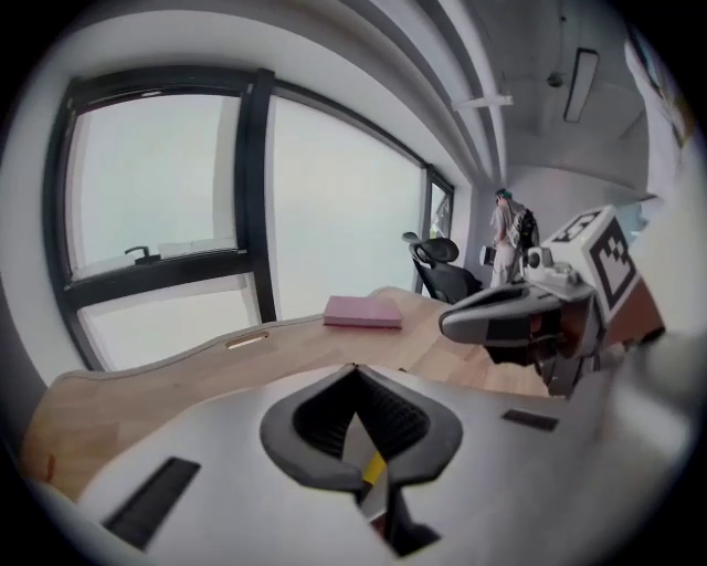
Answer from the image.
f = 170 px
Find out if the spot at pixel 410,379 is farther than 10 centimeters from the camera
nope
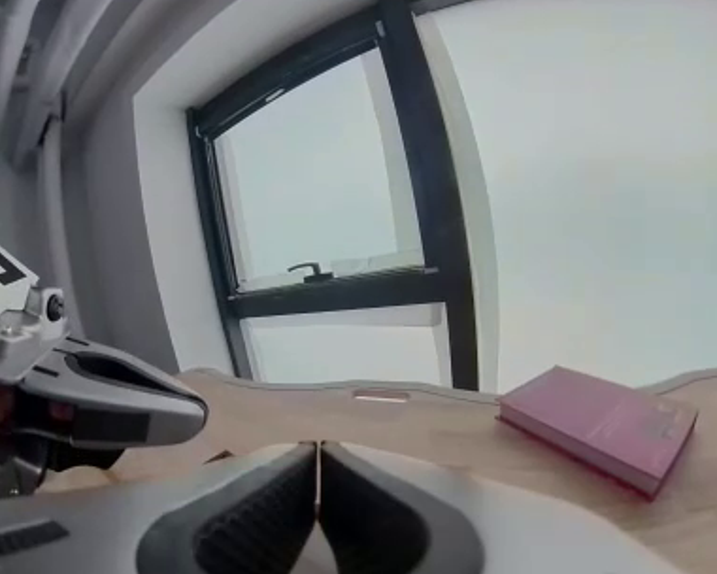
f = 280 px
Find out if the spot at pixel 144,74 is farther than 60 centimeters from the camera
yep
